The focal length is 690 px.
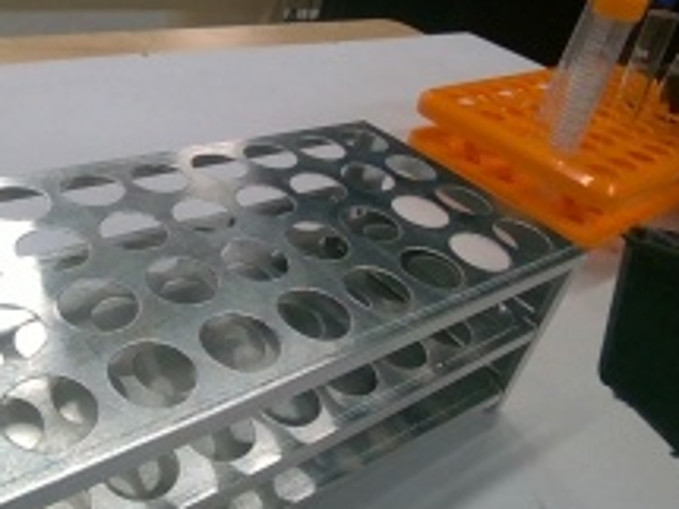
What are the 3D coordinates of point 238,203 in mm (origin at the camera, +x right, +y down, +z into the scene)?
(-31, -15, 204)

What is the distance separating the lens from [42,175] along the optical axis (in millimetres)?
185

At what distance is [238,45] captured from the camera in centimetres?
62.8

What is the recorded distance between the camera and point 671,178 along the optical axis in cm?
40.7

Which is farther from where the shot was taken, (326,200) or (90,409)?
(326,200)

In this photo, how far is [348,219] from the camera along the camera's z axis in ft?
0.71

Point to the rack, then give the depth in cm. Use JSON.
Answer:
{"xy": [172, 320], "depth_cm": 15.4}

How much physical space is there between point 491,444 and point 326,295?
117mm

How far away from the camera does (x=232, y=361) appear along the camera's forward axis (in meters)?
0.15

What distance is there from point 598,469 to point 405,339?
0.13 m

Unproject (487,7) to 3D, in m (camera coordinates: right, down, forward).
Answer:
(0.293, -0.501, 1.460)

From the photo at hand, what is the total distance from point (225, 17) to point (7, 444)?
1.98 meters

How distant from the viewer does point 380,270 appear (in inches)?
7.64

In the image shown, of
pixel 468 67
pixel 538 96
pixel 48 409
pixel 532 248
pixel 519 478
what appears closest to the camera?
pixel 48 409

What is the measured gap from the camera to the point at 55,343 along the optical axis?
139 mm

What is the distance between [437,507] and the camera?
230 millimetres

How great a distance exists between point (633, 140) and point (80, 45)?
0.40m

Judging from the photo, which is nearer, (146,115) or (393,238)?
(393,238)
